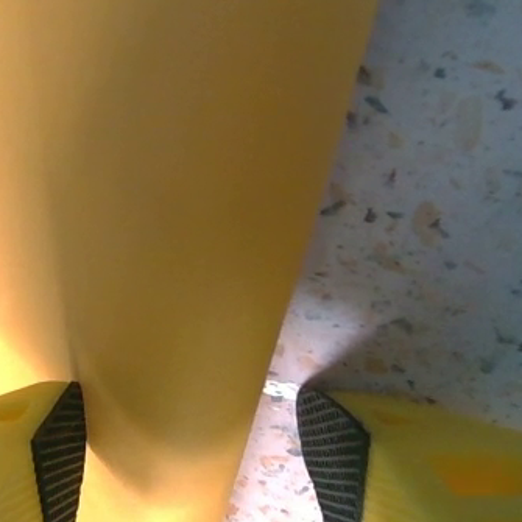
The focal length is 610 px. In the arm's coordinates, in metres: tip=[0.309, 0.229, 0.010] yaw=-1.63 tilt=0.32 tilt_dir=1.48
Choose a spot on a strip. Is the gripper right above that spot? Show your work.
Strip: at (67, 84)
Going straight down, the gripper lands at: (201, 410)
Error right in the picture ~ -0.018 m
Error up in the picture ~ 0.050 m
Picture right, in the arm's axes = (cos(yaw), sin(yaw)) = (cos(-1.63), sin(-1.63)) = (-0.059, -0.998)
Picture up, in the arm's axes = (-sin(yaw), cos(yaw)) = (0.998, -0.059)
Move = error right * picture right + error up * picture up = -0.018 * (-0.059, -0.998) + 0.050 * (0.998, -0.059) = (0.051, 0.015) m
Goal = tip + move = (0.309, 0.229) + (0.051, 0.015) = (0.360, 0.244) m
Length of the move = sqrt(0.051**2 + 0.015**2) = 0.053 m
Lined up (within 0.02 m)? 0.053 >= 0.02, so no
